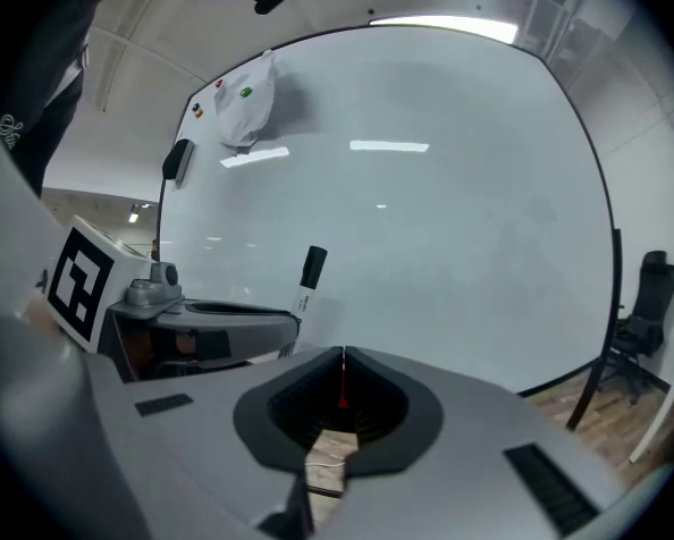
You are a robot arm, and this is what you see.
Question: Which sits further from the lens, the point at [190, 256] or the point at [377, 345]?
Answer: The point at [190, 256] is the more distant one.

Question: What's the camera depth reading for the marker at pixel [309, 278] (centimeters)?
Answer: Roughly 15.0 centimetres from the viewpoint.

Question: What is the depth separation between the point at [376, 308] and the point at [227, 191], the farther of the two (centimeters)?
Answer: Around 5.5 centimetres, I think.

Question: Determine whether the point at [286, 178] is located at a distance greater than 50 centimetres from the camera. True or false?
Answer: False

